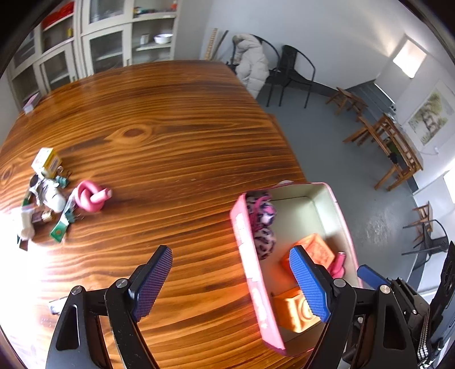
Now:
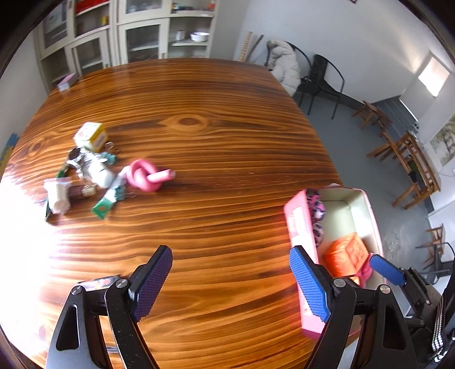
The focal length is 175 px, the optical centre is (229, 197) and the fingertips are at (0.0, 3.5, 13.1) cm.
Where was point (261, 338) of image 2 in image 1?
[217, 350]
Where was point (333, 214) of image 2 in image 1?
[293, 213]
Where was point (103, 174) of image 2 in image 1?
[55, 200]
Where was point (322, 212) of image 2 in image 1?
[270, 215]
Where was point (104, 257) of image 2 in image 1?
[64, 277]
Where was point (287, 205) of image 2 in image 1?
[232, 210]
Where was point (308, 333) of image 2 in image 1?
[269, 345]
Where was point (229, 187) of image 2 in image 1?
[169, 198]
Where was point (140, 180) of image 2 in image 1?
[85, 202]
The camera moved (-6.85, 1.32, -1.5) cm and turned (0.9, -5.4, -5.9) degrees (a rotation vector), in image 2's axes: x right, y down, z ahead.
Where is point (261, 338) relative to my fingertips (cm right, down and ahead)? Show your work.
Match in image 1: (217, 350)
Lens distortion: too large to triangulate
Depth by eye ≈ 18.9 cm
Right of the camera ≈ 4.6 cm
Down from the camera ≈ 20.4 cm
From the fingertips = (right, down, depth) − fingertips = (4.6, 20.4, 18.9) − (0.0, 3.5, 13.1) = (4.6, 16.9, 5.8) cm
If I closed now, would that point be between the fingertips? no
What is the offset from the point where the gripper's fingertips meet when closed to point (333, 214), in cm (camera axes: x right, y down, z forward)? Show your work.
Match in image 1: (293, 213)
Lens distortion: too large to triangulate
Depth by eye ≈ 30.0 cm
Right of the camera ≈ 20.5 cm
Down from the camera ≈ 3.4 cm
From the fingertips = (right, down, depth) − fingertips = (20.5, 3.4, 30.0) − (0.0, 3.5, 13.1) = (20.5, -0.1, 16.9) cm
If I closed now, would that point be between the fingertips? no
